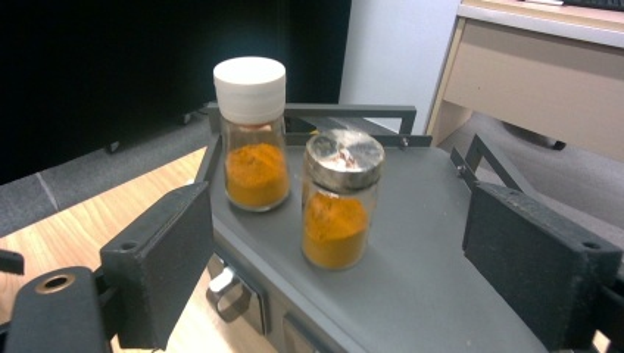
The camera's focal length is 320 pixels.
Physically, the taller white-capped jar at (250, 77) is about 139 mm in length.
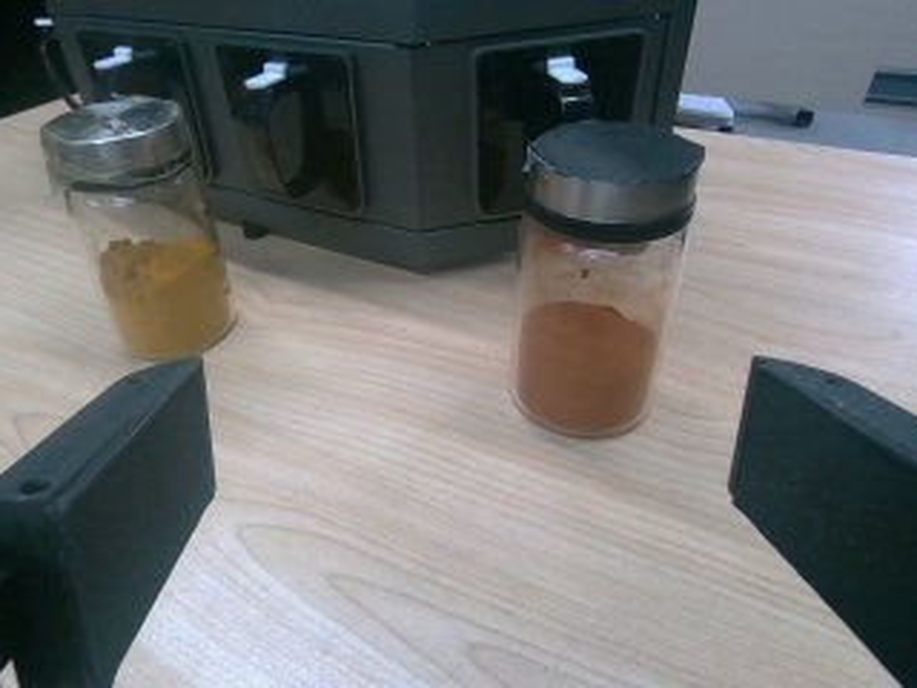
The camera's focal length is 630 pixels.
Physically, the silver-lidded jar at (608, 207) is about 123 mm in length.
